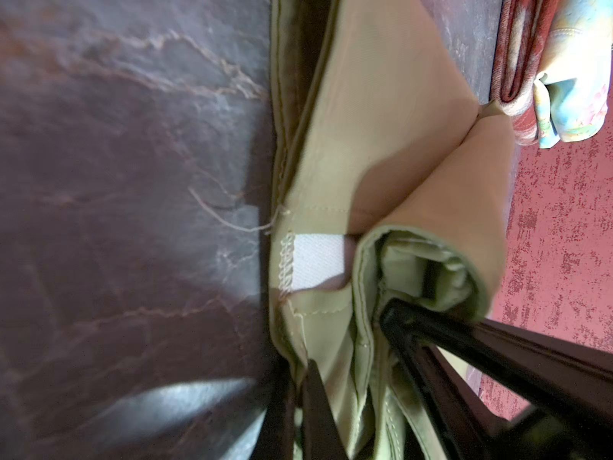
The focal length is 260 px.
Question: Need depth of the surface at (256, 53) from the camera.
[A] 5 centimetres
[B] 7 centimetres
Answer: [B]

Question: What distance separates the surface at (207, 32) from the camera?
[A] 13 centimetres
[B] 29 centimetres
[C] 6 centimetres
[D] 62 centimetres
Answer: [C]

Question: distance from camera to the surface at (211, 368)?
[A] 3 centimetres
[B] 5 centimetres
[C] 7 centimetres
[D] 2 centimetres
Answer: [C]

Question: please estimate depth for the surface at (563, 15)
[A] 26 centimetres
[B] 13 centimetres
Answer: [A]

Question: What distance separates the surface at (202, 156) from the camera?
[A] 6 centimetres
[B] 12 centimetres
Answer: [A]

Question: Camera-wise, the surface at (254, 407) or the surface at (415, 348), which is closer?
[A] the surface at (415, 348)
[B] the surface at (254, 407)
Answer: [B]

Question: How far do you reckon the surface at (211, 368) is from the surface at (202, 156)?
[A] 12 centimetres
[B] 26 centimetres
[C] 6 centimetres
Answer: [C]

